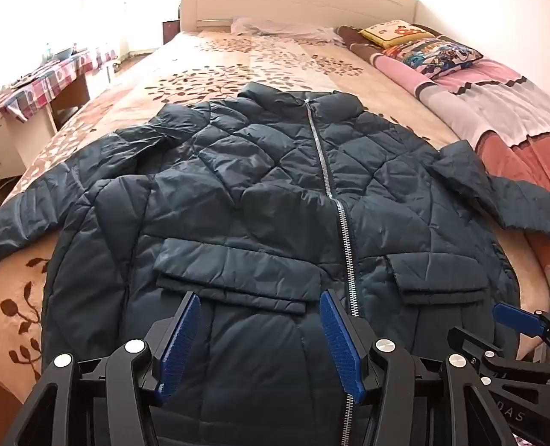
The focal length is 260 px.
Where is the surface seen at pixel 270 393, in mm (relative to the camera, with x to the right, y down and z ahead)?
(-2, 125, 163)

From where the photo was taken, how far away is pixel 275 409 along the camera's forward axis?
0.159 meters

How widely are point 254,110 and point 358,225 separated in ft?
0.953

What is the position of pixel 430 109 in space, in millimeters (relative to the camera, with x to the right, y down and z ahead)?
(513, -378, 699)

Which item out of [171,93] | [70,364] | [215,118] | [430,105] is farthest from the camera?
[430,105]

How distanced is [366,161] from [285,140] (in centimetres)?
12.4

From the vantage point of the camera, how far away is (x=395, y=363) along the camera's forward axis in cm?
6.6

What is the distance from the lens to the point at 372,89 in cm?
72.7

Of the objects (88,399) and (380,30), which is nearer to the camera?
(88,399)

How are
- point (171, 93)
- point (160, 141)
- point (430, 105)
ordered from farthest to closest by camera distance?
point (430, 105) > point (171, 93) > point (160, 141)

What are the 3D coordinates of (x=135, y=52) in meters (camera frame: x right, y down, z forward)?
(-1.866, -2.407, 2.689)

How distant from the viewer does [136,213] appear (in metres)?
0.234

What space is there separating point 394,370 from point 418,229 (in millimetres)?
245

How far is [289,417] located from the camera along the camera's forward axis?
0.158 metres

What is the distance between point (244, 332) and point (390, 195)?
254mm

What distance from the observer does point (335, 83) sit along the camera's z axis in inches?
27.62

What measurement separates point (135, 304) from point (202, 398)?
0.305ft

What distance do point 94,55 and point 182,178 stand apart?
1.963m

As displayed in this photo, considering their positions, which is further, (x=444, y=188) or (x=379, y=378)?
(x=444, y=188)

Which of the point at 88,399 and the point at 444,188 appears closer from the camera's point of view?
the point at 88,399

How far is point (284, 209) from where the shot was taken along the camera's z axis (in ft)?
0.889

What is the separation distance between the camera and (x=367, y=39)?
1.294 meters

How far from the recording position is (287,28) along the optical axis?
52.85 inches
